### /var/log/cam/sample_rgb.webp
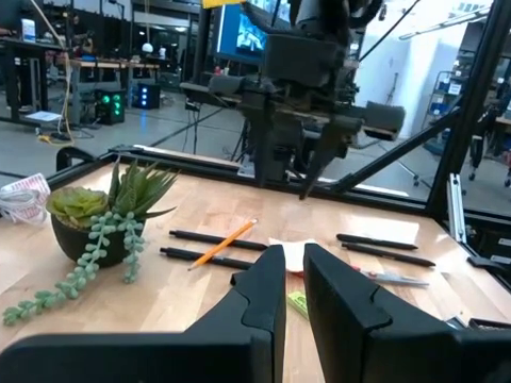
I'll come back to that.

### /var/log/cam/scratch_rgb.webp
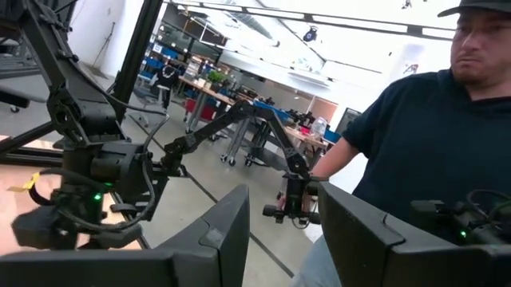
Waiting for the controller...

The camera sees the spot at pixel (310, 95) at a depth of 535.2 centimetres.
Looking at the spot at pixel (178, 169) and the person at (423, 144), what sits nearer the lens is the person at (423, 144).
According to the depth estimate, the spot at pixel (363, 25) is 258.1 centimetres from the camera.
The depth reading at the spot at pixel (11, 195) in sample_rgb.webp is 44.6 centimetres.
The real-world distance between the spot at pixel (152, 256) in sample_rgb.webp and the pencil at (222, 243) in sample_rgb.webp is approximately 9.2 centimetres.
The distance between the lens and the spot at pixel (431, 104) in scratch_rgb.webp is 55.7 centimetres.
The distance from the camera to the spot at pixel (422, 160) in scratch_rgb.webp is 54.6 centimetres.
